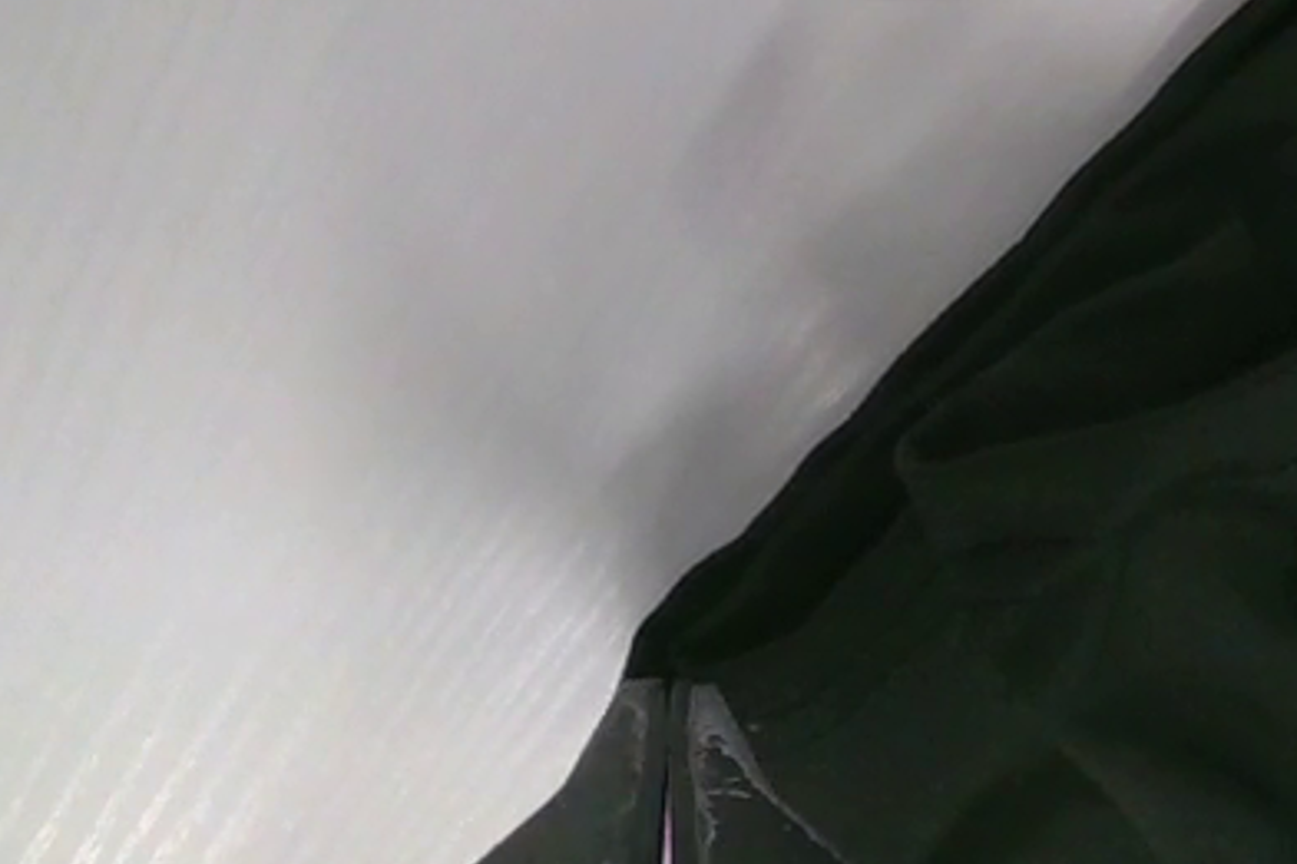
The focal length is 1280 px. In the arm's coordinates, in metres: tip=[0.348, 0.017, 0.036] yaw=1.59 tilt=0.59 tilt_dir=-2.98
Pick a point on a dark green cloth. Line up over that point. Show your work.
Dark green cloth: at (1255, 580)
Where the gripper would land: (676, 642)
Offset right in the image ≈ 0.073 m
Offset up in the image ≈ 0.011 m
Image right, in the arm's axes = (cos(yaw), sin(yaw)) = (cos(1.59), sin(1.59)) = (-0.019, 1.000)
Image up, in the arm's axes = (-sin(yaw), cos(yaw)) = (-1.000, -0.019)
Move = offset right × image right + offset up × image up = 0.073 × (-0.019, 1.000) + 0.011 × (-1.000, -0.019) = (-0.012, 0.073) m
New position = tip + move = (0.348, 0.017) + (-0.012, 0.073) = (0.336, 0.090) m
Distance to move = √((-0.012)² + 0.073²) = 0.074 m
Lined up before moving (within 0.02 m)? 0.074 ≥ 0.02, so no
